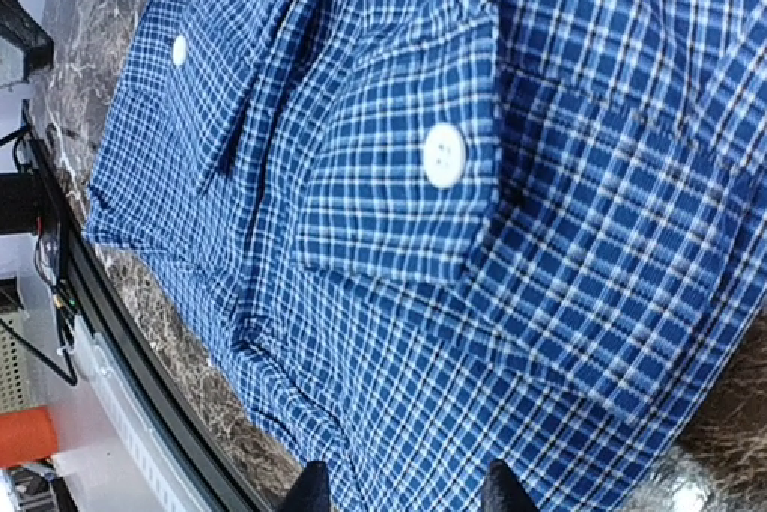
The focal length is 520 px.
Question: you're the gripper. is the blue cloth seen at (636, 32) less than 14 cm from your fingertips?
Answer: Yes

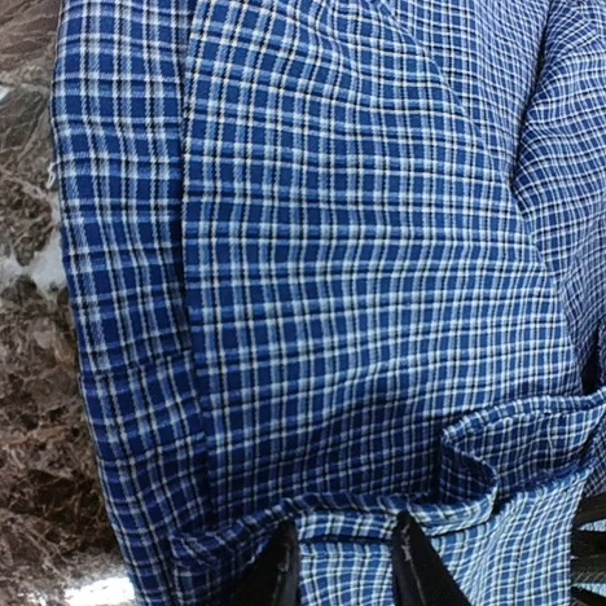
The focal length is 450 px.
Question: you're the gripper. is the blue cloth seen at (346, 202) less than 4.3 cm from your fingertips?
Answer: No

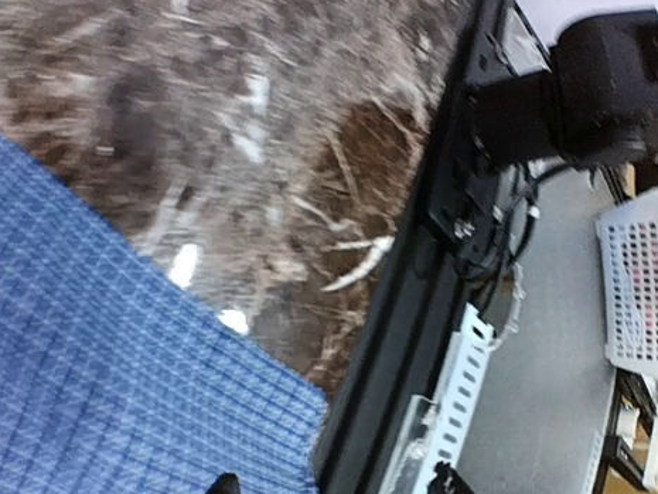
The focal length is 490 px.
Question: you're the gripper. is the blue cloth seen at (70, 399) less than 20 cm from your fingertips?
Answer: Yes

